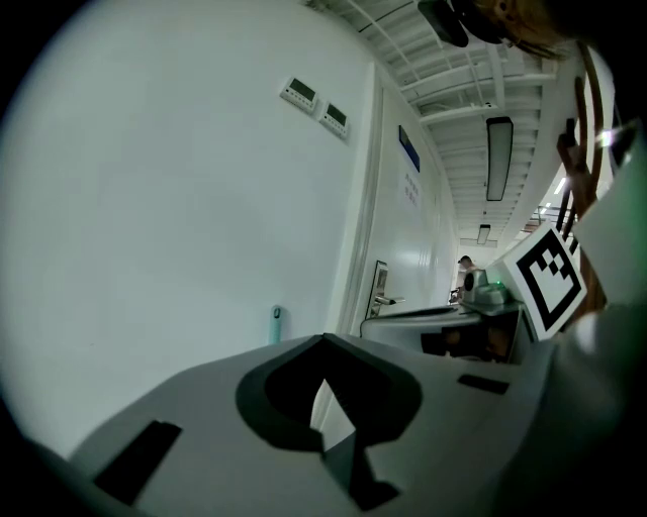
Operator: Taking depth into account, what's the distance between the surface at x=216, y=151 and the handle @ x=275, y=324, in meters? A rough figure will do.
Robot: 0.33 m
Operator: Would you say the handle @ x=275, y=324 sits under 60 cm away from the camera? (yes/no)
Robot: yes
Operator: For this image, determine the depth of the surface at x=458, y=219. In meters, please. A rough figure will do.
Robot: 2.63 m
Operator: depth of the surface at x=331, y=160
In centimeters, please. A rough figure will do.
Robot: 34 cm
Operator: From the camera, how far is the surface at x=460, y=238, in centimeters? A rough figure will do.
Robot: 348 cm
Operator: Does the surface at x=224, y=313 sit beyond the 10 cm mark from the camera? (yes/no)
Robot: yes
